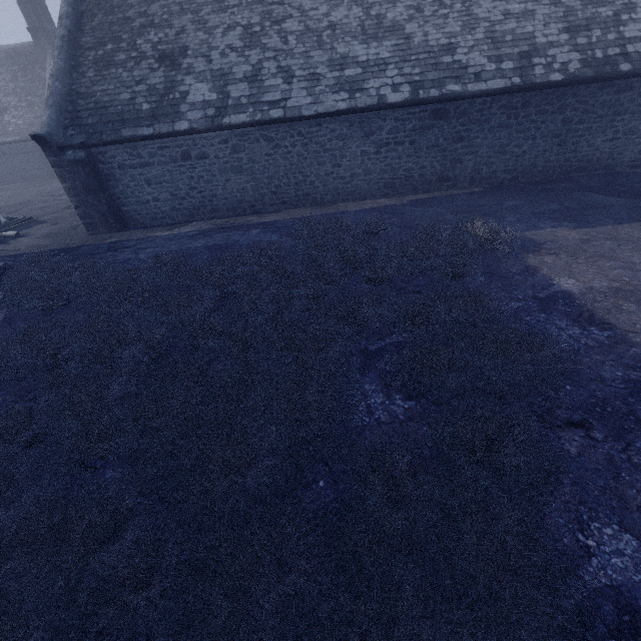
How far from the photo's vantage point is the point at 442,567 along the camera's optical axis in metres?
2.35

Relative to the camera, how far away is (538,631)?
2055 mm

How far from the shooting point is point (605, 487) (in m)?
3.09

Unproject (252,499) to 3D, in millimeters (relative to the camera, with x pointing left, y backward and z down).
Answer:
(666, -3156, 1761)

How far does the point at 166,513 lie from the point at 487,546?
2910mm

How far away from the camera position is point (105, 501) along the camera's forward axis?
3305 mm

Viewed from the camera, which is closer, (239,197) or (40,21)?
(239,197)

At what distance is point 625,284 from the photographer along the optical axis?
574 cm

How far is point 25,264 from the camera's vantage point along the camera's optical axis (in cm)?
908

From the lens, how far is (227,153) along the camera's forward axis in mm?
10703

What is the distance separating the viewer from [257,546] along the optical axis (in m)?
2.61

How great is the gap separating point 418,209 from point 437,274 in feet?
15.5

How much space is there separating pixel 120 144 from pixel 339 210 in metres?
7.48

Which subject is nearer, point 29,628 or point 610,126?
point 29,628

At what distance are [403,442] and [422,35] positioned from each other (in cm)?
1268

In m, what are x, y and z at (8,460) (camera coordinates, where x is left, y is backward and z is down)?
(3.71, -3.81, 1.66)

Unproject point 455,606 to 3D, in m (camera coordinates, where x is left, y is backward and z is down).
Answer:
(-0.90, -2.13, 1.90)

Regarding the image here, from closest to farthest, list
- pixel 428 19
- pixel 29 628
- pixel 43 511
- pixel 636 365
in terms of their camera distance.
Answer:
pixel 29 628 → pixel 43 511 → pixel 636 365 → pixel 428 19

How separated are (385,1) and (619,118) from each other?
8.55 metres

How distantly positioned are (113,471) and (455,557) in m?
3.74

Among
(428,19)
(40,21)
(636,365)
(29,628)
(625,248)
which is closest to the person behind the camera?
(29,628)

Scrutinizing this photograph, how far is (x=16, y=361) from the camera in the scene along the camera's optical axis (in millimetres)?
5414

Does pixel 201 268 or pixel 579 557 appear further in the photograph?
pixel 201 268
